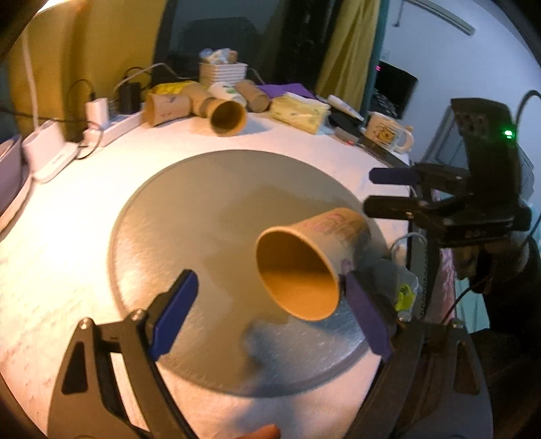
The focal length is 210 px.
Tell me how far into the scene the mug @ 389,132 sits, measured from the camera. Give it in metres. No need to be exact. Answer: Around 0.43m.
Would the power strip @ 101,128 be farther from the viewpoint than the round grey mat @ 203,209? Answer: Yes.
Is the spot at pixel 346,336 more remote from the camera than the white basket @ 221,73? Answer: No.
